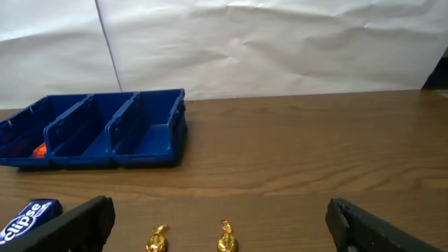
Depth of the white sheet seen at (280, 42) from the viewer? 0.542 meters
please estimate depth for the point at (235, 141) 0.445 meters
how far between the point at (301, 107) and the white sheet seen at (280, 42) 0.163 meters
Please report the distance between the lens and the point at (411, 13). 0.516 meters
